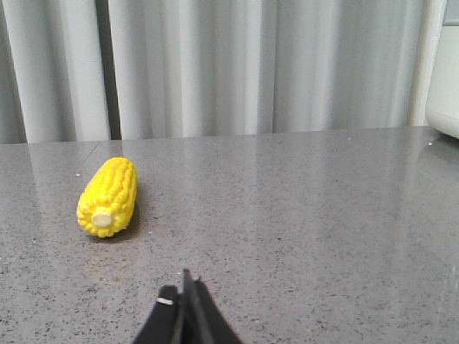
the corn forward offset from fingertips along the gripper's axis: 256 mm
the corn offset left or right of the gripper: Left: 66 mm
